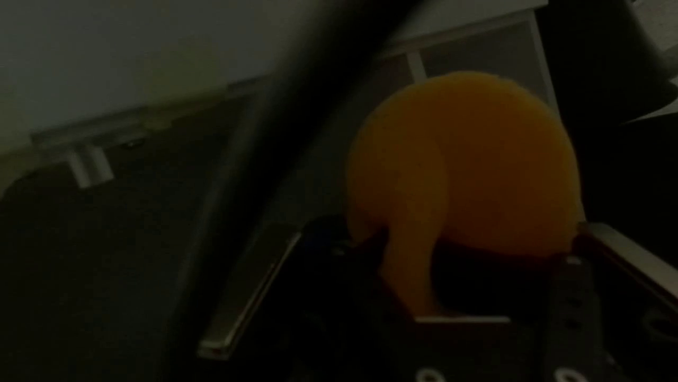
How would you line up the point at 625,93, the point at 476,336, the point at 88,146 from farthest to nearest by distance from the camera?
the point at 625,93 > the point at 88,146 > the point at 476,336

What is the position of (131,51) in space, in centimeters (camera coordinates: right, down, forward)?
(-6.0, -4.0, 11.2)

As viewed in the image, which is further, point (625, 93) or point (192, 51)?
point (625, 93)

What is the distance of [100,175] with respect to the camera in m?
0.119

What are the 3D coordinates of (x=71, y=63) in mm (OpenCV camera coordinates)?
(-71, -34, 103)

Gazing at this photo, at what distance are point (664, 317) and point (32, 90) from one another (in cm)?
17.0

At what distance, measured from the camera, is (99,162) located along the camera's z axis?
0.386ft

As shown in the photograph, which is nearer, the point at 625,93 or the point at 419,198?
the point at 419,198

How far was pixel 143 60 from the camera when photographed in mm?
114

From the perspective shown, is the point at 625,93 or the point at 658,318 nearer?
the point at 658,318

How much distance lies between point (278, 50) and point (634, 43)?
279 mm

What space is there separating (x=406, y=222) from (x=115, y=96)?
9.3cm

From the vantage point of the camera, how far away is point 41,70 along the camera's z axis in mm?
99

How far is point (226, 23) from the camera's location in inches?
5.06

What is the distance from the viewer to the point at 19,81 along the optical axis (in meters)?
0.097

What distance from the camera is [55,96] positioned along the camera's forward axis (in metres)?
0.102

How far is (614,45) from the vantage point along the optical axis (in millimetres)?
285

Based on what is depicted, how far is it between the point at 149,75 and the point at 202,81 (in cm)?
1.6

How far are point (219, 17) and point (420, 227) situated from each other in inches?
3.70

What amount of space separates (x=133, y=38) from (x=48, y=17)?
0.064 feet

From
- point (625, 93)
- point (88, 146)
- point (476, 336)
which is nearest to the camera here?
point (476, 336)

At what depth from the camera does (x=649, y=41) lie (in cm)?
28.1

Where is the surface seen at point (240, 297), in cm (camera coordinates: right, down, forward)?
(-2.7, 2.8, 10.5)
